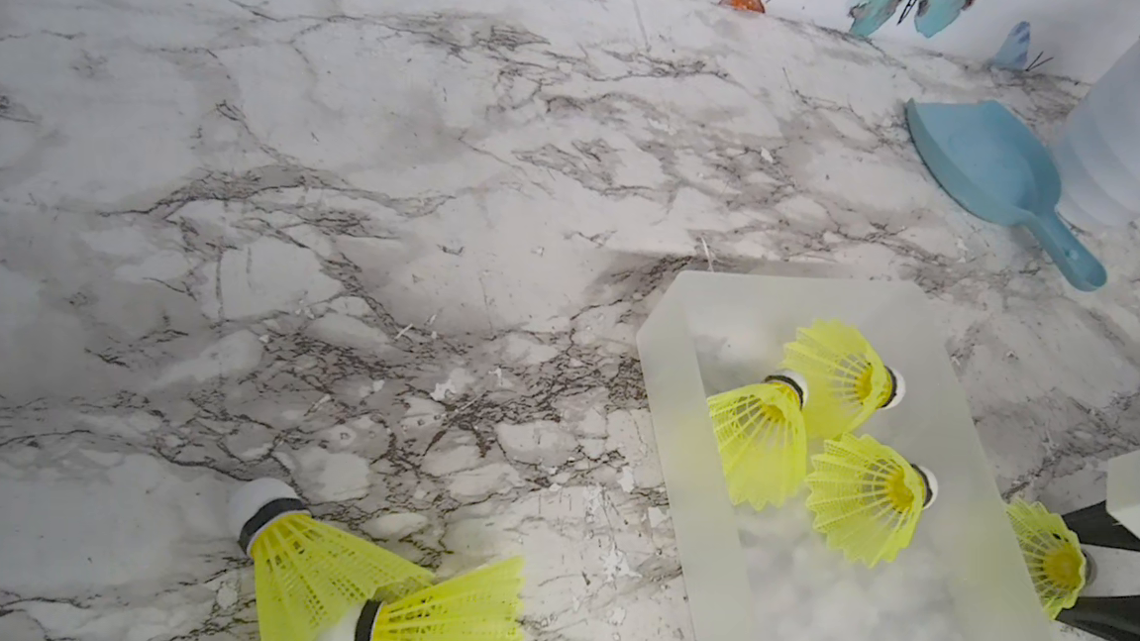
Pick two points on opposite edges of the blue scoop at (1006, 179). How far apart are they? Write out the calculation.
Real size ≈ 19.6 cm
Edge pixels: (930, 103), (1106, 279)
Size in the image = sqrt((1106 - 930)^2 + (279 - 103)^2) = 249 px
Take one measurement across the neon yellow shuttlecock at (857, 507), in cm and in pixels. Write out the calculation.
Real size ≈ 5.8 cm
Edge pixels: (835, 547), (890, 448)
Size in the image = sqrt((890 - 835)^2 + (547 - 448)^2) = 113 px
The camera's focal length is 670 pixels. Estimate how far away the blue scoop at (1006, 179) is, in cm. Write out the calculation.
Depth = focal length * real size / size in the image = 670 * 19.6 / 249 = 52.7 cm
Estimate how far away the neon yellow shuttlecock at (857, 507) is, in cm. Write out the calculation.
Depth = focal length * real size / size in the image = 670 * 5.8 / 113 = 34.4 cm
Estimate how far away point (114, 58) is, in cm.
32.7
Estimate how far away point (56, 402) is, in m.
0.262
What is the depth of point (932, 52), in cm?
62.8
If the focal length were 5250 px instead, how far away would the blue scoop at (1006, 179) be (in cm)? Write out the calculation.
Depth = focal length * real size / size in the image = 5250 * 19.6 / 249 = 413.3 cm
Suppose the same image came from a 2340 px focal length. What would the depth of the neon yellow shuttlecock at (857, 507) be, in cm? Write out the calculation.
Depth = focal length * real size / size in the image = 2340 * 5.8 / 113 = 120.1 cm
